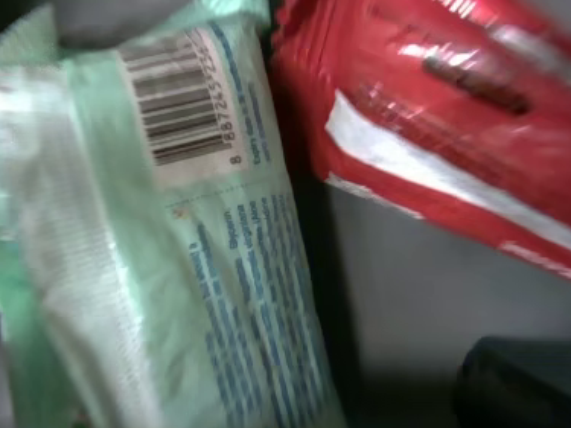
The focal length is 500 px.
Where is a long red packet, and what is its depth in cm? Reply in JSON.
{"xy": [478, 124], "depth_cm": 7.2}
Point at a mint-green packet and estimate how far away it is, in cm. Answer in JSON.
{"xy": [86, 169], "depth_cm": 7.4}
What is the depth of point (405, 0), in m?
0.074
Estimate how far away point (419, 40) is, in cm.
7.4
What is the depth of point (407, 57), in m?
0.075
